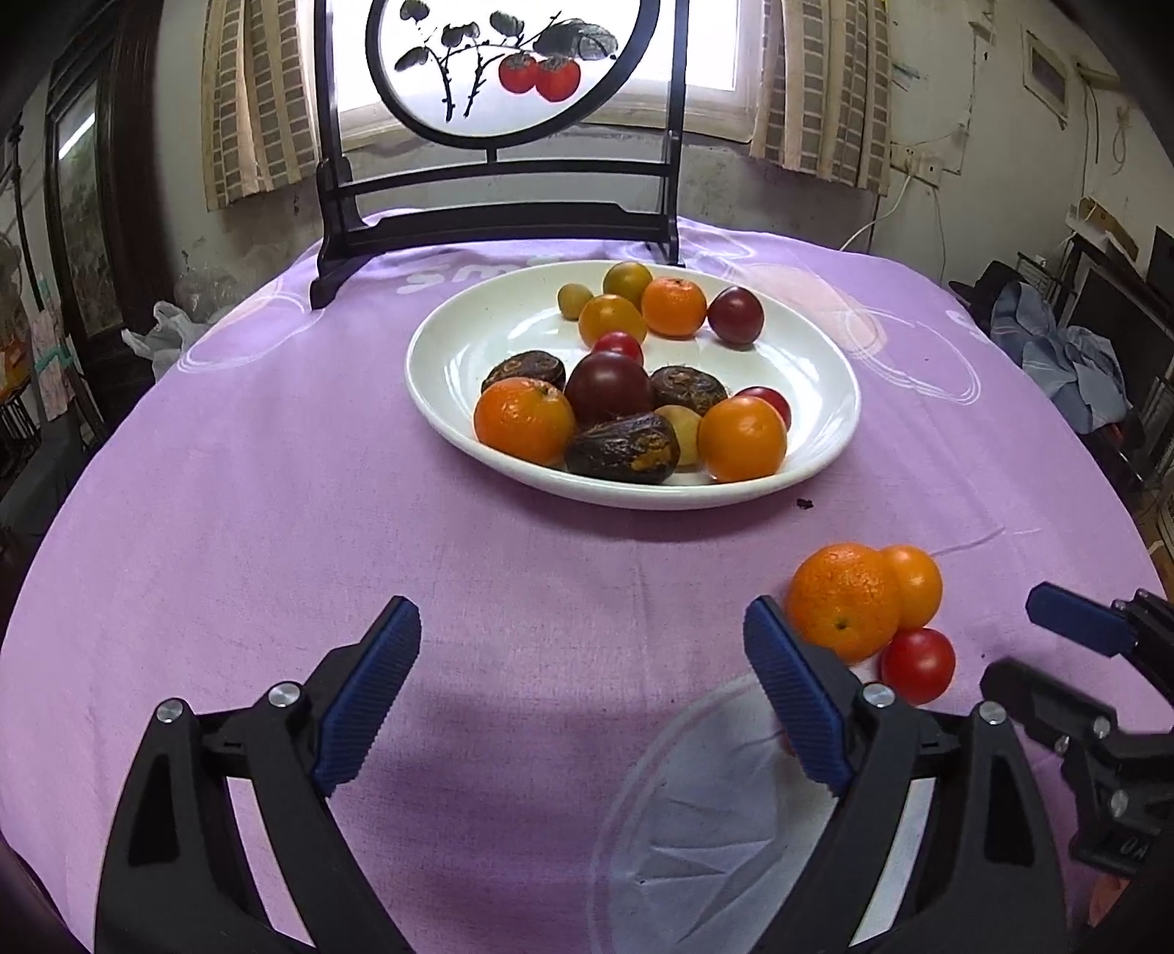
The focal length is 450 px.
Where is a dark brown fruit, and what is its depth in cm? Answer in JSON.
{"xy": [633, 448], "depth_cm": 15.3}
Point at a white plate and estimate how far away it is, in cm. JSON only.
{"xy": [503, 316], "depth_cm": 29.4}
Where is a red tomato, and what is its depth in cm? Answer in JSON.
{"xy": [919, 660], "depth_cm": 11.7}
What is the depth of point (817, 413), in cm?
22.3
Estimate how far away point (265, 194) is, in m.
0.790
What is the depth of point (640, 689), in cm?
14.0
